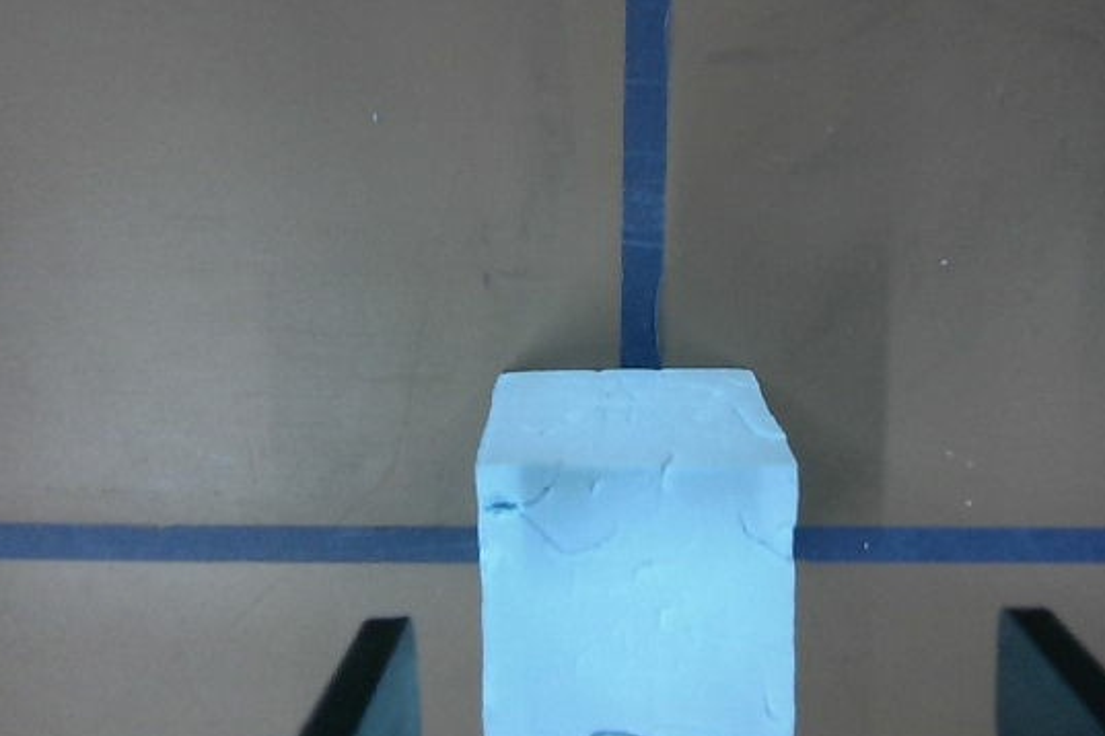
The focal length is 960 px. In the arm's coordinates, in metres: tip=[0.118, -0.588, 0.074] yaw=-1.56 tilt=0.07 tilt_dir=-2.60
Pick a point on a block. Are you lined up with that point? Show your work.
Block: pixel (636, 486)
Spot straight below the gripper: (691, 589)
Error right in the image ~ -0.010 m
Error up in the image ~ 0.020 m
Image right, in the arm's axes = (cos(yaw), sin(yaw)) = (cos(-1.56), sin(-1.56)) = (0.011, -1.000)
Image up, in the arm's axes = (-sin(yaw), cos(yaw)) = (1.000, 0.011)
Move = error right * image right + error up * image up = -0.010 * (0.011, -1.000) + 0.020 * (1.000, 0.011) = (0.020, 0.010) m
Goal = tip + move = (0.118, -0.588) + (0.020, 0.010) = (0.138, -0.578) m
Distance to move = sqrt(0.020**2 + 0.010**2) = 0.022 m
Lined up (within 0.02 m)? 0.022 >= 0.02, so no
